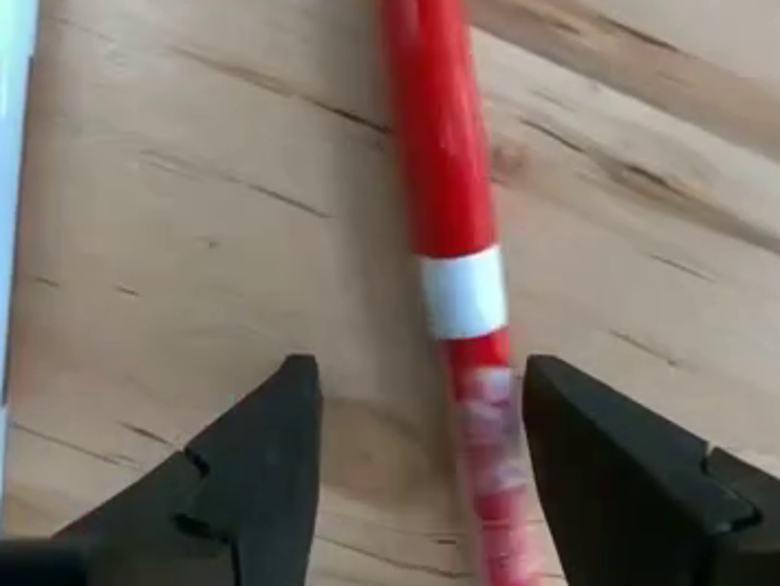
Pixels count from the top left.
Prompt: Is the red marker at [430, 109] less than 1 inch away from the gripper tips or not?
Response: no

